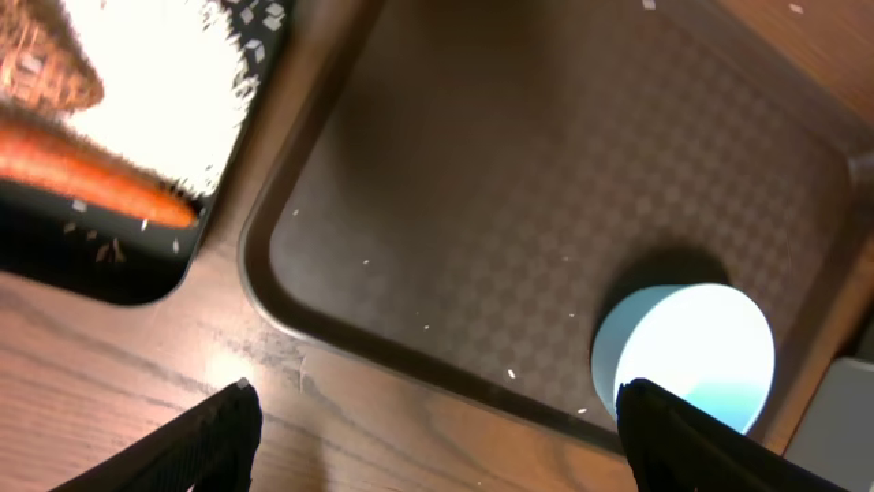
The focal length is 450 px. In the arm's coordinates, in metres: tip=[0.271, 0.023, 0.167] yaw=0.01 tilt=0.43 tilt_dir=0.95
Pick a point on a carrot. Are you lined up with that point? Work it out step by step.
Carrot: pixel (49, 164)
Going straight down, the gripper lands at: (361, 271)
Offset right in the picture: about -0.142 m
Offset up in the picture: about 0.057 m
Picture right, in the arm's axes = (cos(yaw), sin(yaw)) = (cos(0.01), sin(0.01)) = (1.000, 0.010)
Picture up, in the arm's axes = (-sin(yaw), cos(yaw)) = (-0.010, 1.000)
Move = offset right * picture right + offset up * picture up = -0.142 * (1.000, 0.010) + 0.057 * (-0.010, 1.000) = (-0.143, 0.056) m
New position = tip + move = (0.271, 0.023) + (-0.143, 0.056) = (0.128, 0.079) m
Distance to move = sqrt((-0.143)^2 + 0.056^2) = 0.154 m
Lined up (within 0.02 m)? 0.154 >= 0.02, so no
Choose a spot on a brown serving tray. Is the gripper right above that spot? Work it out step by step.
Brown serving tray: pixel (544, 141)
Going straight down, the gripper lands at: (361, 271)
Offset right in the picture: about 0.115 m
Offset up in the picture: about 0.079 m
Picture right, in the arm's axes = (cos(yaw), sin(yaw)) = (cos(0.01), sin(0.01)) = (1.000, 0.010)
Picture up, in the arm's axes = (-sin(yaw), cos(yaw)) = (-0.010, 1.000)
Move = offset right * picture right + offset up * picture up = 0.115 * (1.000, 0.010) + 0.079 * (-0.010, 1.000) = (0.114, 0.080) m
New position = tip + move = (0.271, 0.023) + (0.114, 0.080) = (0.385, 0.103) m
Distance to move = sqrt(0.114^2 + 0.080^2) = 0.139 m
Lined up (within 0.02 m)? 0.139 >= 0.02, so no
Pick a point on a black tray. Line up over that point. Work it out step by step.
Black tray: pixel (49, 253)
Going straight down, the gripper lands at: (361, 271)
Offset right in the picture: about -0.157 m
Offset up in the picture: about 0.015 m
Picture right, in the arm's axes = (cos(yaw), sin(yaw)) = (cos(0.01), sin(0.01)) = (1.000, 0.010)
Picture up, in the arm's axes = (-sin(yaw), cos(yaw)) = (-0.010, 1.000)
Move = offset right * picture right + offset up * picture up = -0.157 * (1.000, 0.010) + 0.015 * (-0.010, 1.000) = (-0.157, 0.013) m
New position = tip + move = (0.271, 0.023) + (-0.157, 0.013) = (0.114, 0.036) m
Distance to move = sqrt((-0.157)^2 + 0.013^2) = 0.158 m
Lined up already (within 0.02 m)? 0.158 >= 0.02, so no
